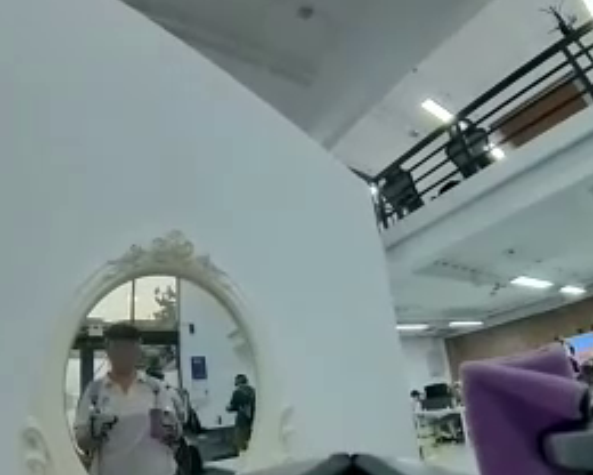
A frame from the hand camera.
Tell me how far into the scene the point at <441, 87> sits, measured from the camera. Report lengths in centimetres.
428.5
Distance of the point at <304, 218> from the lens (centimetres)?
116.7
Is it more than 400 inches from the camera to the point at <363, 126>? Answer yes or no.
No
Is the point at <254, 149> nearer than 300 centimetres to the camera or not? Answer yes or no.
Yes
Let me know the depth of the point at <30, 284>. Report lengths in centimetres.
65.5
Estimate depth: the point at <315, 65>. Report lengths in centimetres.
454.0
